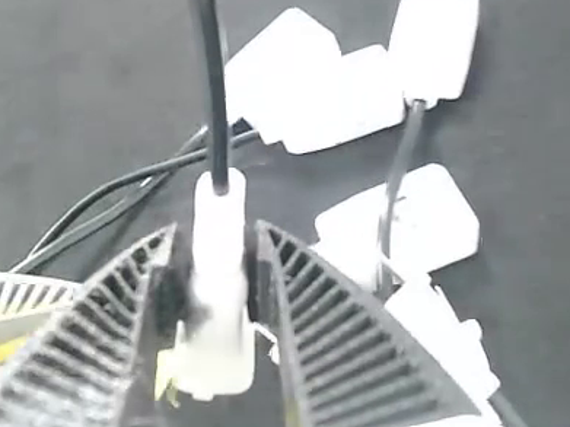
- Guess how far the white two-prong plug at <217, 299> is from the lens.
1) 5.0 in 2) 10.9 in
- 1)
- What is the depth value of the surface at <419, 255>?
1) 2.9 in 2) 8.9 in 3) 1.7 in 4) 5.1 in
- 2)
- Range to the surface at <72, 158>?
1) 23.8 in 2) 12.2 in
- 2)
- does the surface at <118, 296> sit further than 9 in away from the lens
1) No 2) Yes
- 1)
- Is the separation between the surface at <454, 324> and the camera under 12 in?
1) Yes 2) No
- 1)
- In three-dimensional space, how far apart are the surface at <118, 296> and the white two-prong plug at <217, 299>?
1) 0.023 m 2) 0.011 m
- 1)
